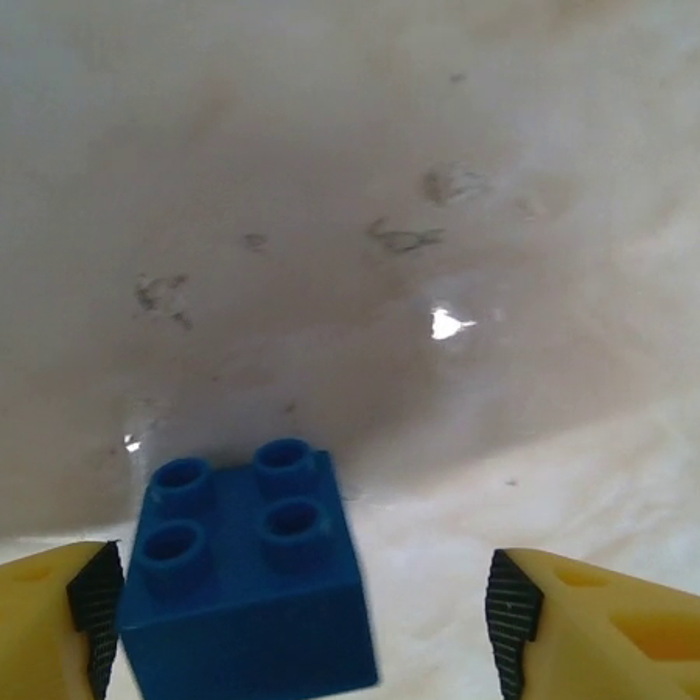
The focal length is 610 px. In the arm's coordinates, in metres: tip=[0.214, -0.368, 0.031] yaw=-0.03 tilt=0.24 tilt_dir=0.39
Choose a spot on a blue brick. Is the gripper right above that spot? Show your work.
Blue brick: pixel (245, 588)
Going straight down, the gripper lands at: (306, 575)
Offset right in the image ~ -0.010 m
Offset up in the image ~ 0.013 m (measured parallel to the ground, though from here the point appears below the landing spot)
Image right, in the arm's axes = (cos(yaw), sin(yaw)) = (cos(-0.03), sin(-0.03)) = (1.000, -0.030)
Image up, in the arm's axes = (-sin(yaw), cos(yaw)) = (0.030, 1.000)
Move = offset right * image right + offset up * image up = -0.010 * (1.000, -0.030) + 0.013 * (0.030, 1.000) = (-0.010, 0.013) m
Goal = tip + move = (0.214, -0.368) + (-0.010, 0.013) = (0.204, -0.355) m
Length of the move = sqrt((-0.010)**2 + 0.013**2) = 0.016 m
Lined up (within 0.02 m)? 0.016 < 0.02, so yes
